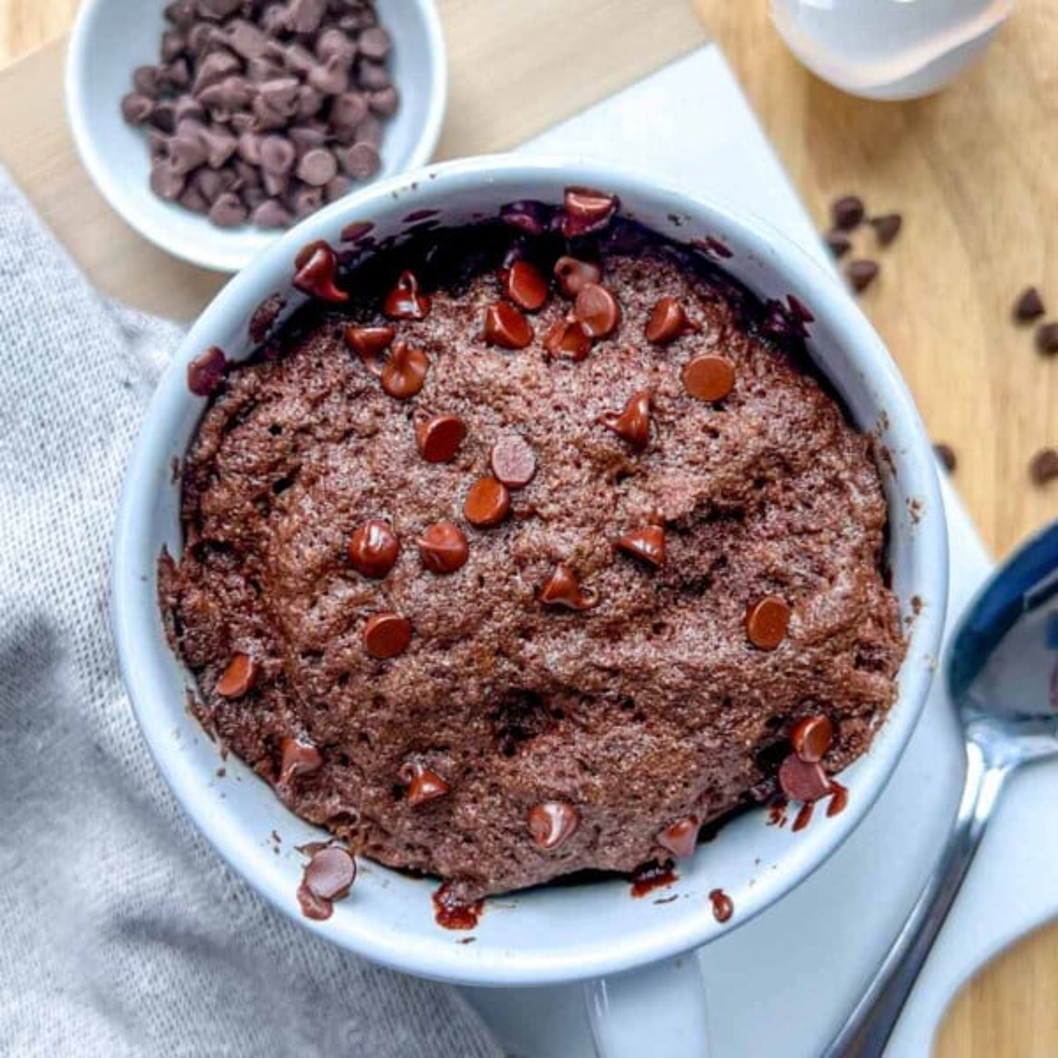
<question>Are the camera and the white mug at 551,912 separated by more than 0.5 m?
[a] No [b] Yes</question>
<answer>a</answer>
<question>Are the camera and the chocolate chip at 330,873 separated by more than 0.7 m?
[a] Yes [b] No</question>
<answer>b</answer>
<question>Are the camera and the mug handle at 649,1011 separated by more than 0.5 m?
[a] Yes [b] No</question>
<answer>b</answer>
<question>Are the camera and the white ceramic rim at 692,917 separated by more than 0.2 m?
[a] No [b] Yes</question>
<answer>b</answer>
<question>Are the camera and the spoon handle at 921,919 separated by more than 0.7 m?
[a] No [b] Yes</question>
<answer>a</answer>
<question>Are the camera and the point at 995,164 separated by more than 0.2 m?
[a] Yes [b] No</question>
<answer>a</answer>
